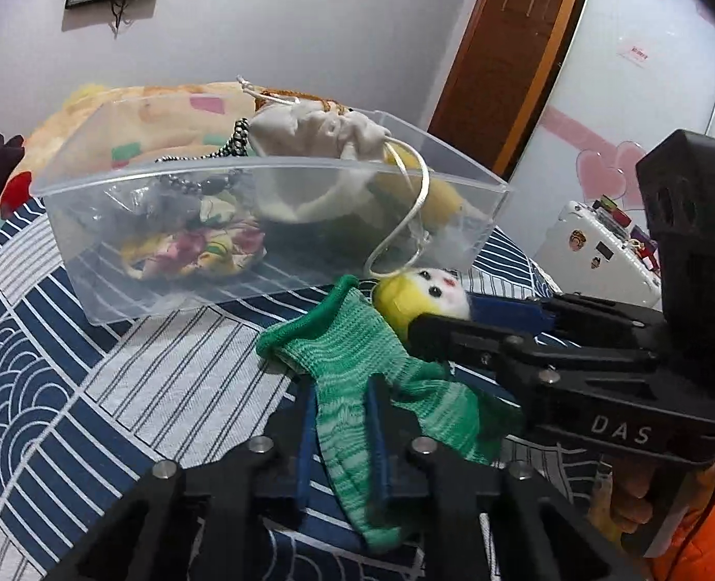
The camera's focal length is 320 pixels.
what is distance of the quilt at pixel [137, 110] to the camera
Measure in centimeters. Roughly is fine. Maybe 46 cm.
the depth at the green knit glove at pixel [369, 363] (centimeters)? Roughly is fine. 12 cm.
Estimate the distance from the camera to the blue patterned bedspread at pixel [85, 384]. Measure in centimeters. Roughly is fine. Roughly 9 cm from the viewpoint.
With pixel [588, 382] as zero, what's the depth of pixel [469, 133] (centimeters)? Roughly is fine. Pixel [469, 133] is farther by 177 cm.
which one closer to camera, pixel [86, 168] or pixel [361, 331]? Pixel [361, 331] is the nearer one.
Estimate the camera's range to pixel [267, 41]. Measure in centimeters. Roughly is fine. Looks like 112 cm.
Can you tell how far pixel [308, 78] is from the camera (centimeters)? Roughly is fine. It's 141 cm away.
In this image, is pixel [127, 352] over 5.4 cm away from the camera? yes
